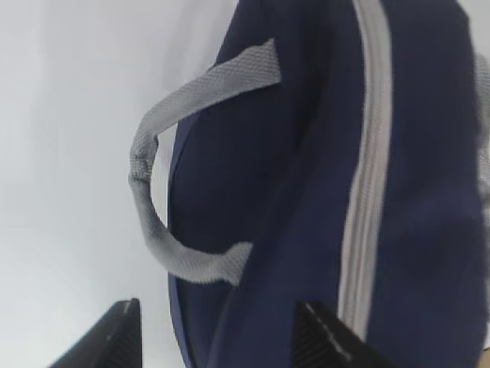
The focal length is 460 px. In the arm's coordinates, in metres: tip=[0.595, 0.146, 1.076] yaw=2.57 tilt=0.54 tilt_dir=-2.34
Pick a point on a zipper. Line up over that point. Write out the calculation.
Zipper: at (369, 14)
Spot straight below the gripper: (183, 306)
Offset right in the image ≈ 0.078 m
Offset up in the image ≈ 0.135 m
Image right, in the arm's axes = (cos(yaw), sin(yaw)) = (cos(2.57), sin(2.57)) = (-0.841, 0.541)
Image up, in the arm's axes = (-sin(yaw), cos(yaw)) = (-0.541, -0.841)
Move = offset right × image right + offset up × image up = 0.078 × (-0.841, 0.541) + 0.135 × (-0.541, -0.841) = (-0.139, -0.071) m
New position = tip + move = (0.595, 0.146) + (-0.139, -0.071) = (0.456, 0.075) m
Length of the move = √((-0.139)² + (-0.071)²) = 0.156 m
Lined up already (within 0.02 m)? 0.156 ≥ 0.02, so no
